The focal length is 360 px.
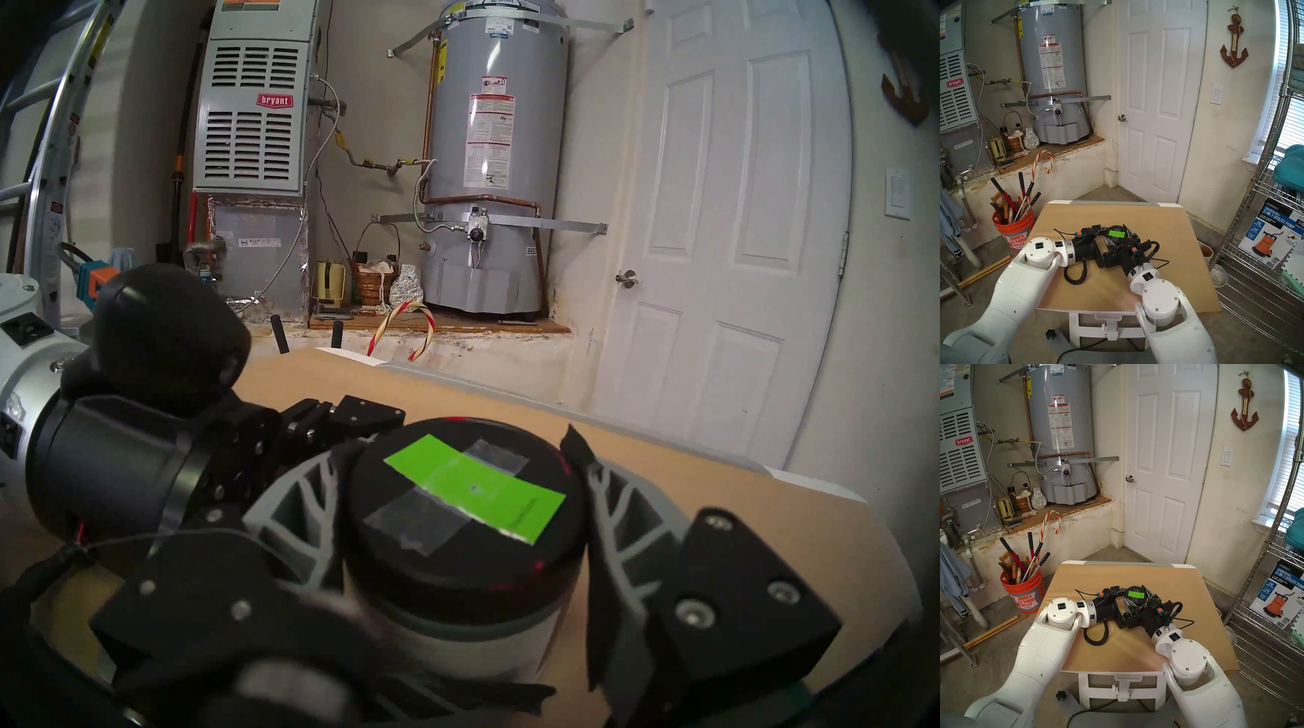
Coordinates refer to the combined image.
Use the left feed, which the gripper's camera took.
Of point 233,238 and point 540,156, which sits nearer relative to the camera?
point 233,238

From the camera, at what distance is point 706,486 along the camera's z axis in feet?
0.85

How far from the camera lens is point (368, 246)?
176.8 cm

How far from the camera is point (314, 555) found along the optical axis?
70 mm

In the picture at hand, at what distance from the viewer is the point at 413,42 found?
5.081ft

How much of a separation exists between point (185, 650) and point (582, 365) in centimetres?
167.9

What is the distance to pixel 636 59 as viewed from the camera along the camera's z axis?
1.20 metres

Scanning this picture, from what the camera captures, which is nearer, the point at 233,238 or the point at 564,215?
the point at 233,238

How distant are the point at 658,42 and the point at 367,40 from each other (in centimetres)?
141.9

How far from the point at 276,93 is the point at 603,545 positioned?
57.08 inches

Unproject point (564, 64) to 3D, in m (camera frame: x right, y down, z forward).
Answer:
(0.446, -1.386, 1.464)

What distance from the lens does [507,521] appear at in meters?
0.09

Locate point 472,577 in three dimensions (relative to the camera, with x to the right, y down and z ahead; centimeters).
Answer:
(0.1, 4.6, 7.5)

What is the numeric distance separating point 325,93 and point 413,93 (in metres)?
0.77

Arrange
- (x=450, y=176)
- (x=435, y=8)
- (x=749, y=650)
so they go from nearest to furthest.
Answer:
1. (x=749, y=650)
2. (x=450, y=176)
3. (x=435, y=8)

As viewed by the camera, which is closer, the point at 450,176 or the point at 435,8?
the point at 450,176

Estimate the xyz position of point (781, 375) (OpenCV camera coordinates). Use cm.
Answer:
(82.0, 3.2, 84.6)

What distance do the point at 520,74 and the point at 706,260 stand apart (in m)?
1.07

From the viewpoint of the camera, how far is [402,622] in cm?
8.0

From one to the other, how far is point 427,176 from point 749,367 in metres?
1.44

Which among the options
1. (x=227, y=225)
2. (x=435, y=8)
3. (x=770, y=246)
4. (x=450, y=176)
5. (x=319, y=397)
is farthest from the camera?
(x=435, y=8)

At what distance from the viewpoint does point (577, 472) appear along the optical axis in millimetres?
105

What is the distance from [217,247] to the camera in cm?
120.4
